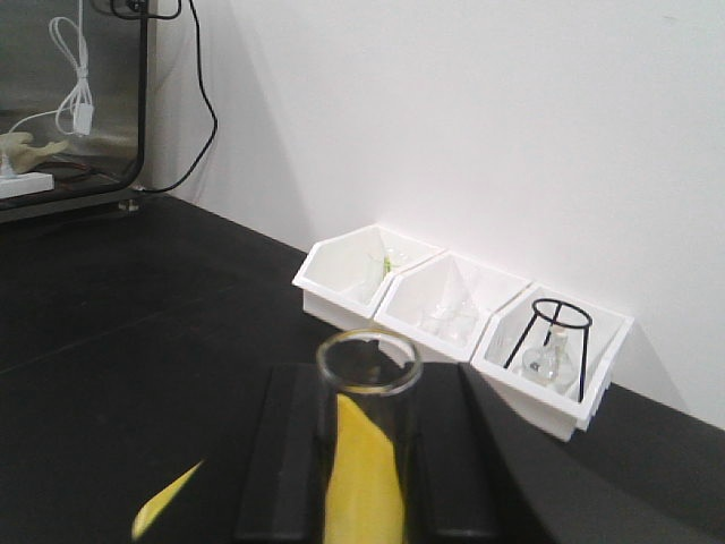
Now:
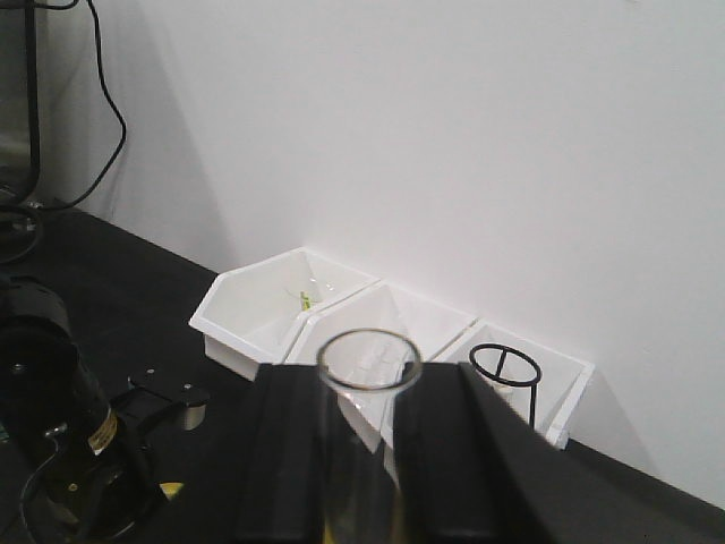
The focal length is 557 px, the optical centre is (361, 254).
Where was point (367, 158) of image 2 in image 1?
[437, 146]
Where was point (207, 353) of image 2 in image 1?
[305, 308]
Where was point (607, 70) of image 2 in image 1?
[649, 72]
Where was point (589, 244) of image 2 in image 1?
[631, 216]
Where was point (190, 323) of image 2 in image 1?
[293, 282]
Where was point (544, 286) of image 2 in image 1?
[591, 252]
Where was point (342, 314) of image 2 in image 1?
[419, 276]
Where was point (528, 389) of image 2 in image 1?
[581, 331]
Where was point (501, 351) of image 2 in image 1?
[556, 304]
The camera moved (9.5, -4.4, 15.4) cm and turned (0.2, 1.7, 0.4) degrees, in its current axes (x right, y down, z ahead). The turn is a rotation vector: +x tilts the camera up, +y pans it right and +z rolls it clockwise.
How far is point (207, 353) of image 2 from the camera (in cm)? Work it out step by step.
Match in image 1: (305, 308)
Lens distortion: small
Corrected for the turn = (305, 308) rotated by (-0.2, -1.7, -0.4) degrees = (289, 311)
Disparity in x = 289 - 207 = 82 px
Pixels from centre = 289 - 361 = -72 px
Depth = (focal length * move right - pixels from centre * move ahead) / disparity = (557 * 9.5 - (-72) * 15.4) / 82 = (5291.5 - (-1108.8)) / 82 = 6400.3 / 82 = 78.1 cm
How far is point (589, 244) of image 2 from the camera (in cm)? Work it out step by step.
Match in image 1: (631, 216)
Lens distortion: small
Corrected for the turn = (631, 216) rotated by (-0.2, -1.7, -0.4) degrees = (611, 217)
Disparity in y = 217 - 244 = -27 px
Pixels from centre = 217 - 254 = -37 px
Depth = (focal length * move down - pixels from centre * move ahead) / disparity = (557 * (-4.4) - (-37) * 15.4) / (-27) = (-2450.8 - (-569.8)) / (-27) = -1881 / (-27) = 69.7 cm
